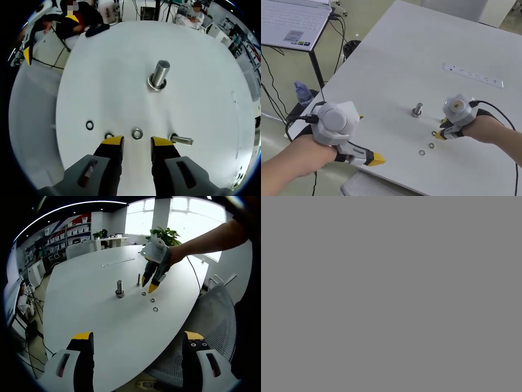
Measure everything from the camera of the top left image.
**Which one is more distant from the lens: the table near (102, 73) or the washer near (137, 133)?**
The table

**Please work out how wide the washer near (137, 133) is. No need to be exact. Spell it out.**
Nineteen millimetres

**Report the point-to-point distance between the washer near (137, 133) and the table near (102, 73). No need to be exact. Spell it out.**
One hundred forty-five millimetres

